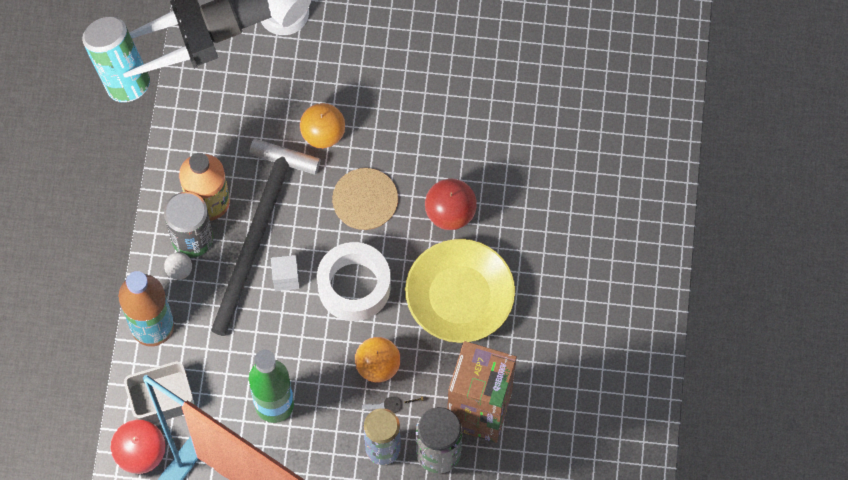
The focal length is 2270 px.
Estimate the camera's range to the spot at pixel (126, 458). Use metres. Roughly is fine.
Roughly 3.4 m.
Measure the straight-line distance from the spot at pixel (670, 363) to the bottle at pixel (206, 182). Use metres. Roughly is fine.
Around 0.8 m, point to point.
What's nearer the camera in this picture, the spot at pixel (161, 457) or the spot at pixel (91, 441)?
The spot at pixel (161, 457) is closer.
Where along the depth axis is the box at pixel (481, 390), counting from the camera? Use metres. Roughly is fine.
3.3 m, roughly.
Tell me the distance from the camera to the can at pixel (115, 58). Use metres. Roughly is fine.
It's 3.3 m away.
